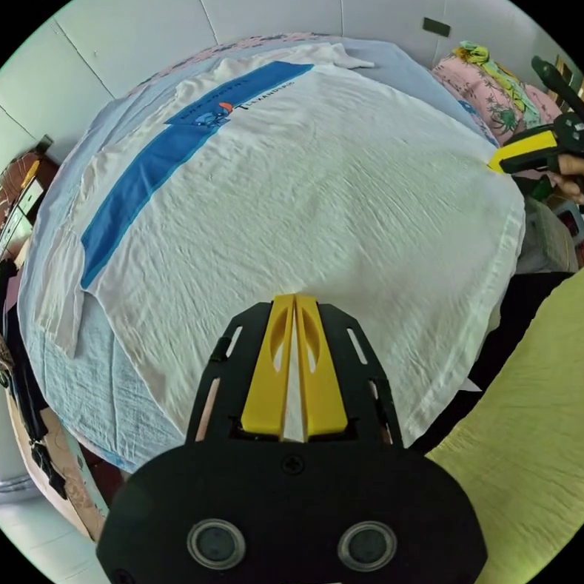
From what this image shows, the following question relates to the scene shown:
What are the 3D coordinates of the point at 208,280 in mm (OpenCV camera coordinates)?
(-104, -15, 248)

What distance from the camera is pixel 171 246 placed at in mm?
267

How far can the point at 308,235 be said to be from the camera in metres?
0.245

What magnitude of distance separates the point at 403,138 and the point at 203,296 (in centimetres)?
39.6

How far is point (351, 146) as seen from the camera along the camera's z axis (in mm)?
269

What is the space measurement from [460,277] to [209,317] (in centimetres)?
31.3

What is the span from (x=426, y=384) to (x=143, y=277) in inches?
15.56

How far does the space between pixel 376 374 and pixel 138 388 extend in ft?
1.024

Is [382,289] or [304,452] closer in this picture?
[304,452]

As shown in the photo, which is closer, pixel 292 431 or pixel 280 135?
pixel 292 431

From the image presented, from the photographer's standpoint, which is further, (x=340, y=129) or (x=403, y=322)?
(x=340, y=129)

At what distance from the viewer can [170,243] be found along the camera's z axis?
0.882 feet

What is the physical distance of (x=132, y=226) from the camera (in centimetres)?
28.8

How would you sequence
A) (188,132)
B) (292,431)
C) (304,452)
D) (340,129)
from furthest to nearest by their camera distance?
(188,132), (340,129), (292,431), (304,452)

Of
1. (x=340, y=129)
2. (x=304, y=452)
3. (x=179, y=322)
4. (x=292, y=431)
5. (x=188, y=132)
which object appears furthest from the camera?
(x=188, y=132)

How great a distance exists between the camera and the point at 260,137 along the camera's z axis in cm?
29.3

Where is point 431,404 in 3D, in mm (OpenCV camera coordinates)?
(156, 124, 181)

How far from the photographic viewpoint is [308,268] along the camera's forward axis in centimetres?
23.6

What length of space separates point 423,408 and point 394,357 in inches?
2.79

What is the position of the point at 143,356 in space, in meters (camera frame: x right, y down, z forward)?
(-0.204, 0.086, 0.235)

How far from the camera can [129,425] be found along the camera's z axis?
21.6 centimetres

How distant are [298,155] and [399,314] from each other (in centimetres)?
25.8

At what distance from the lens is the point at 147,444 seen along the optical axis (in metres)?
0.207
